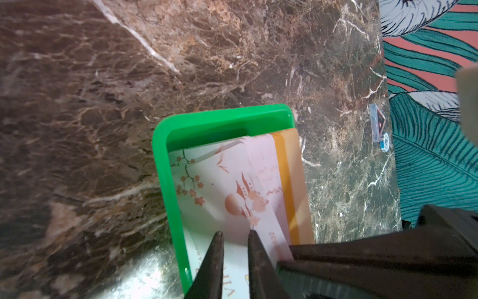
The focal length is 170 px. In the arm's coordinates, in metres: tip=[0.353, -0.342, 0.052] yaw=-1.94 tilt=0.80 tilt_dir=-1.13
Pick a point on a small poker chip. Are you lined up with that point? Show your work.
Small poker chip: at (385, 141)
Where the gripper would land if it went straight down: (232, 241)
Offset right in the picture ≈ 0.423 m
Offset up in the picture ≈ 0.078 m
Picture right, in the arm's axes = (cos(yaw), sin(yaw)) = (cos(-1.94), sin(-1.94)) = (-0.361, -0.933)
Picture up, in the arm's axes = (-sin(yaw), cos(yaw)) = (0.933, -0.361)
Move = offset right × picture right + offset up × picture up = 0.423 × (-0.361, -0.933) + 0.078 × (0.933, -0.361) = (-0.080, -0.423) m
Target = tip + move = (0.353, -0.342) + (-0.080, -0.423) = (0.273, -0.765) m
Distance to move = √((-0.080)² + (-0.423)²) = 0.430 m
Lined up (within 0.02 m)? 0.430 ≥ 0.02, so no
